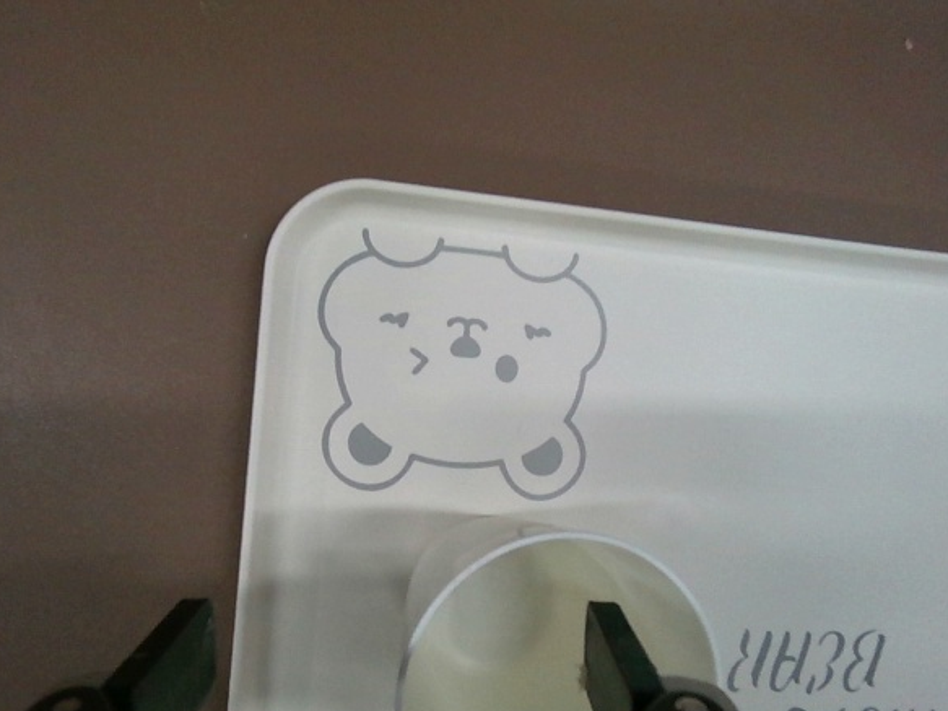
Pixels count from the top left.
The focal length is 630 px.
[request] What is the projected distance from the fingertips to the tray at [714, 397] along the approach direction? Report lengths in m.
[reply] 0.079 meters
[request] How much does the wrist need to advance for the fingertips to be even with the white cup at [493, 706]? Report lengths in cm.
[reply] 4.3 centimeters
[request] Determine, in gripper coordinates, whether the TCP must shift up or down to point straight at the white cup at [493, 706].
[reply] down
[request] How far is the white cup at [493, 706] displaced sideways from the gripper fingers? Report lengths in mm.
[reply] 28 millimeters right
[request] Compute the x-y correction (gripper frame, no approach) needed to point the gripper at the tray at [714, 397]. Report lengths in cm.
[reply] 11.4 centimeters right; 5.5 centimeters up
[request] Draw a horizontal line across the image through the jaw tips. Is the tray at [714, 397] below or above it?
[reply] above
